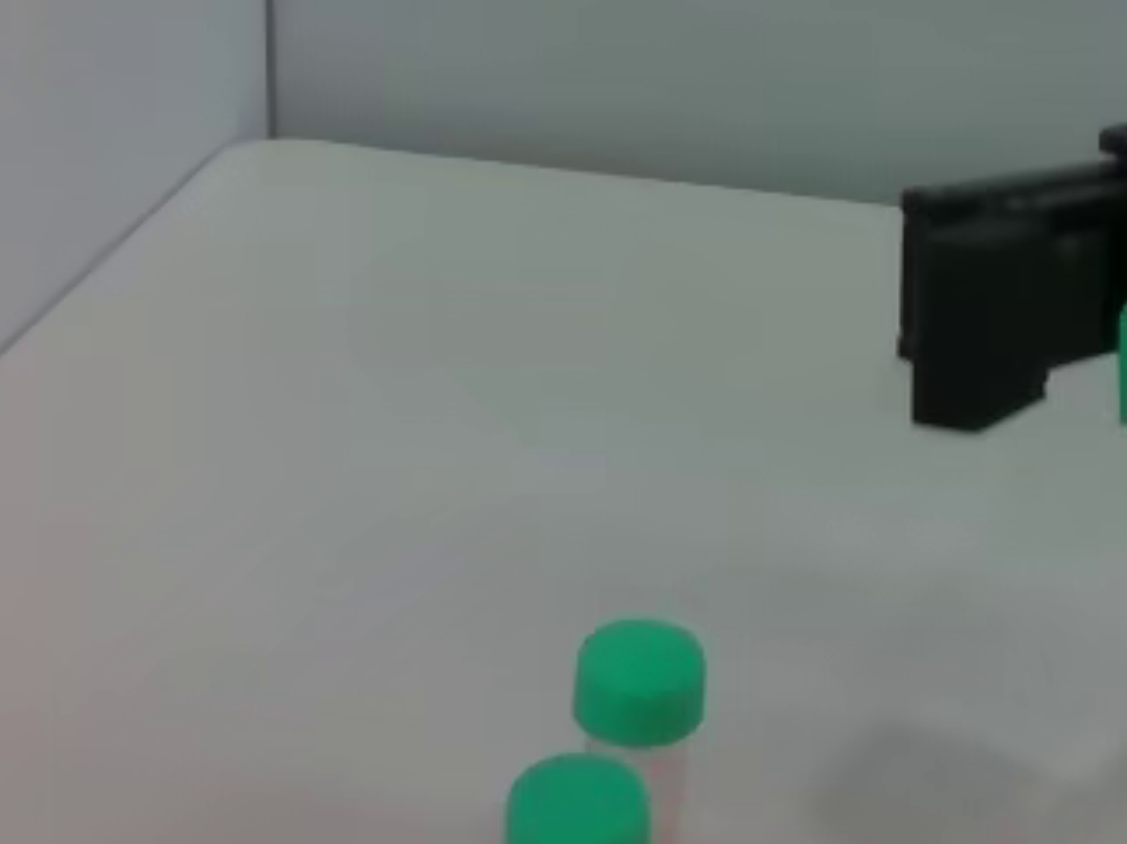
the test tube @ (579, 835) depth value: 29.9cm.
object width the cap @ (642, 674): 2.0cm.
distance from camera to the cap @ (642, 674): 33.4cm.
